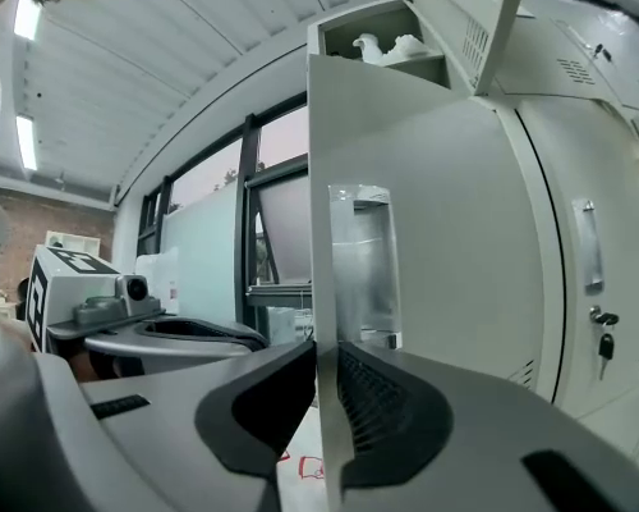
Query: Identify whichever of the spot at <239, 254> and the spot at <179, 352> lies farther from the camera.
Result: the spot at <239, 254>
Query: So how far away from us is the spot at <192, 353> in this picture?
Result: 0.08 m
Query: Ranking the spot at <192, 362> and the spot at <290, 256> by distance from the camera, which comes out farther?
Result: the spot at <290, 256>
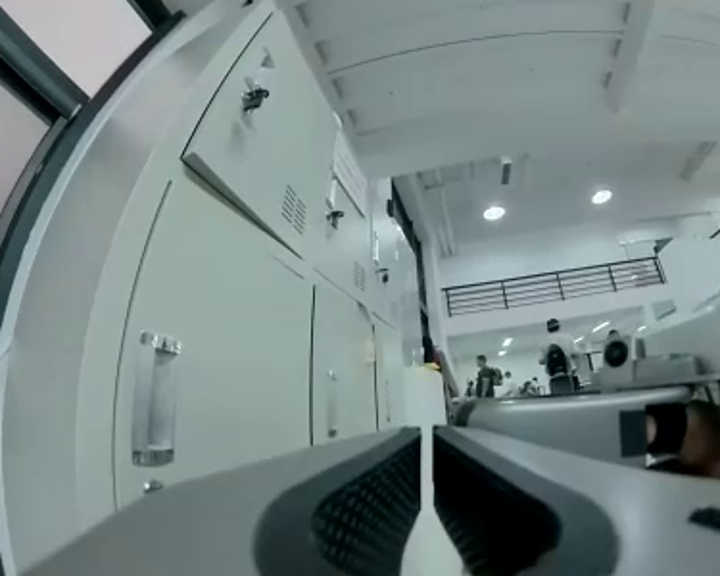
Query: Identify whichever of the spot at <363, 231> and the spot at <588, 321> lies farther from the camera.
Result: the spot at <588, 321>
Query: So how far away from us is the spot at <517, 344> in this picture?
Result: 5.61 m
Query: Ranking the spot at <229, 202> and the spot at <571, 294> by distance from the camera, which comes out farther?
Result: the spot at <571, 294>
